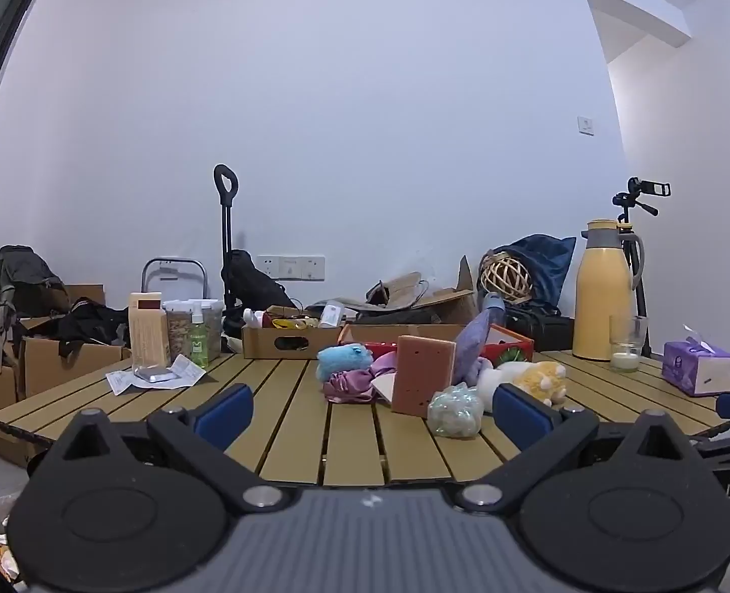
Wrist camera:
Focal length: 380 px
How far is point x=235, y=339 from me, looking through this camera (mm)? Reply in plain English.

About 872 millimeters.

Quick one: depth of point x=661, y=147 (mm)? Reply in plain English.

Approximately 1945 millimeters.

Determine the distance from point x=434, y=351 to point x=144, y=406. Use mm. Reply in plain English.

405 millimeters

